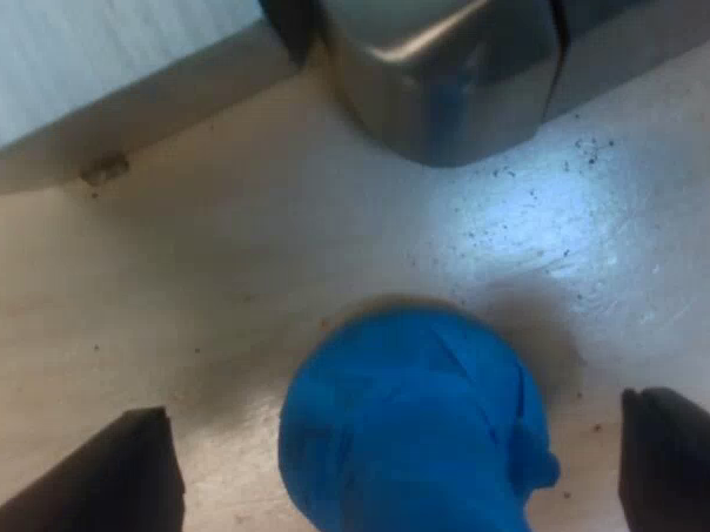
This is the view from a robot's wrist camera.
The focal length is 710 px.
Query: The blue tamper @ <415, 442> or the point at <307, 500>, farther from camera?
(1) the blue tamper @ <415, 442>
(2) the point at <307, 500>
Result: (2) the point at <307, 500>
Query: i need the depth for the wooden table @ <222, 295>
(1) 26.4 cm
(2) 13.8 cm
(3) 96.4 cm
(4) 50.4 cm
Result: (2) 13.8 cm
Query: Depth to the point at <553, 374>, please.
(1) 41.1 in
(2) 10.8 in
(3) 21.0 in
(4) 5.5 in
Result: (4) 5.5 in
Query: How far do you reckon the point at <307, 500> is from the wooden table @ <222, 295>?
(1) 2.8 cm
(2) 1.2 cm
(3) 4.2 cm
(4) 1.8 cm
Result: (3) 4.2 cm
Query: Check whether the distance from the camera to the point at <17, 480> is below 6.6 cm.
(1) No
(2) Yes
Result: (1) No
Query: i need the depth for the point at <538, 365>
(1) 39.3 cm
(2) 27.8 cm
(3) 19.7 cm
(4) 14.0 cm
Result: (4) 14.0 cm
